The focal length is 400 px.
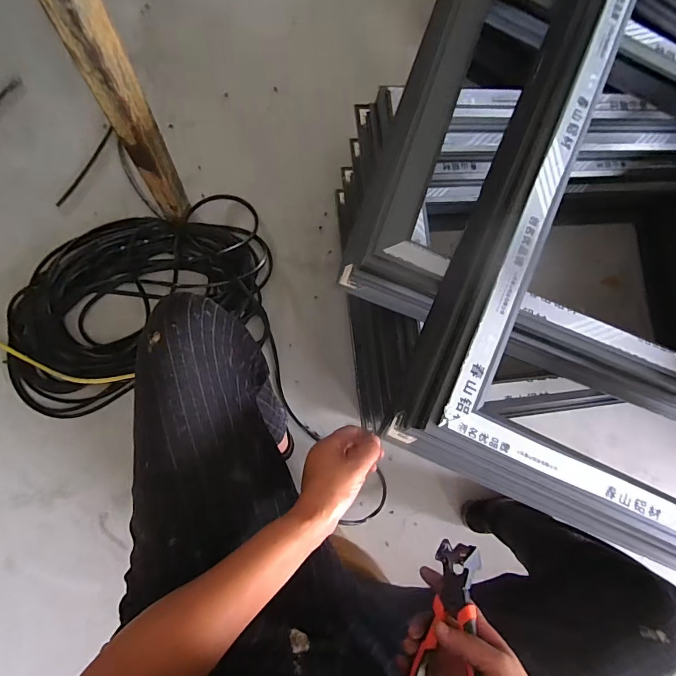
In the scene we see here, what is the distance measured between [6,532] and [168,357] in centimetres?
73.4

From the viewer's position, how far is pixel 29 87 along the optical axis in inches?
37.02

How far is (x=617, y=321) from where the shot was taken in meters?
1.13

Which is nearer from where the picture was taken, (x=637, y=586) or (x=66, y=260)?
(x=637, y=586)

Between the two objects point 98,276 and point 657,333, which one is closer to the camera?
point 98,276

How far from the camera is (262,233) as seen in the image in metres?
0.96

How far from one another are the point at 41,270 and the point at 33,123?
0.34 m

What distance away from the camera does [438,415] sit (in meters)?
0.41

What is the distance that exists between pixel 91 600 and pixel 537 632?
33.48 inches

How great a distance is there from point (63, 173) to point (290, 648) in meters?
1.04

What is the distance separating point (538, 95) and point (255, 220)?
61.7 centimetres

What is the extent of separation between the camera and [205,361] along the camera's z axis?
0.44 m

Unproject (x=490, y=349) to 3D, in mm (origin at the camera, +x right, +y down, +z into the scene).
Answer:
(158, 14, 416)

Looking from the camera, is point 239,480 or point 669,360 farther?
point 669,360

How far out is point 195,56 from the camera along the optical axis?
39.26 inches

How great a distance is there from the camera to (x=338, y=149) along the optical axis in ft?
3.42

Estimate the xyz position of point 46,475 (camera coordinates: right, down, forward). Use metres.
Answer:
(-0.603, 0.288, 0.819)

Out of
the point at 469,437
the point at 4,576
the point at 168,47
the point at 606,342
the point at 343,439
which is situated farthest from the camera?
the point at 168,47

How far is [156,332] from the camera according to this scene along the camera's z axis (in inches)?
17.43

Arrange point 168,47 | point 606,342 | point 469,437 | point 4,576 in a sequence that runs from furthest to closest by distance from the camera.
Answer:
point 168,47 > point 4,576 > point 606,342 > point 469,437

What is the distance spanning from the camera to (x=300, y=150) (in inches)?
40.73

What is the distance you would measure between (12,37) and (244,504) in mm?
1136

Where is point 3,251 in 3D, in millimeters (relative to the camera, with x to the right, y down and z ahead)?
(-724, -181, 900)
